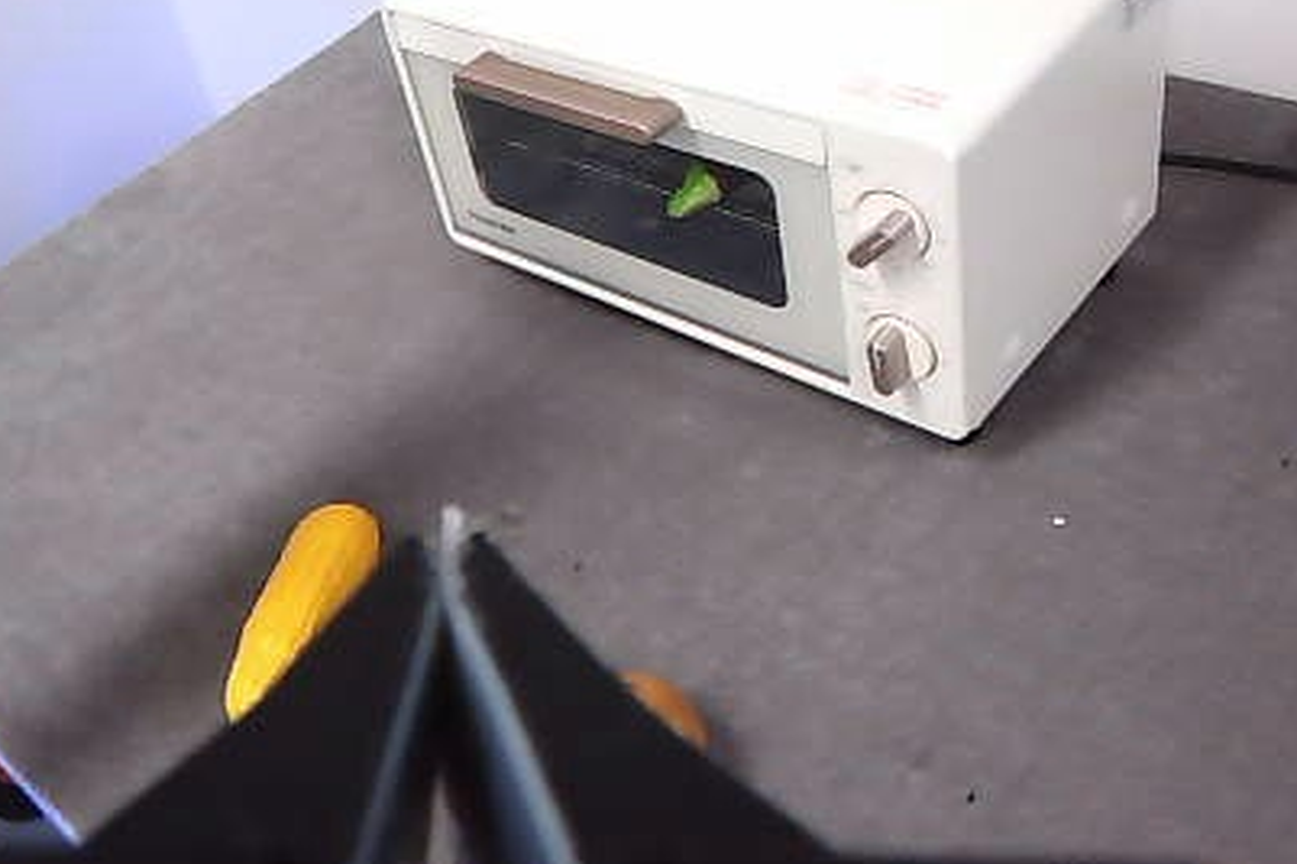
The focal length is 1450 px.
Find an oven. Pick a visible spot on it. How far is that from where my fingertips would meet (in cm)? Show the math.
Where the fingertips would meet: at (448, 568), depth ≈ 13.4 cm
Oven: at (784, 134), depth ≈ 66.8 cm
Ahead = object depth − fingertip depth = 66.8 − 13.4 = 53.4 cm
Right of the fingertips ≈ 15.4 cm
Down from the fingertips ≈ -9.6 cm
Total distance = √(ahead² + right² + down²) = √(53.4² + 15.4² + (-9.6)²) = 56.4 cm
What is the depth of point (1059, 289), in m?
0.737
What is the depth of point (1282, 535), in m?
0.663
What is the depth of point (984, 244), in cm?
65.5
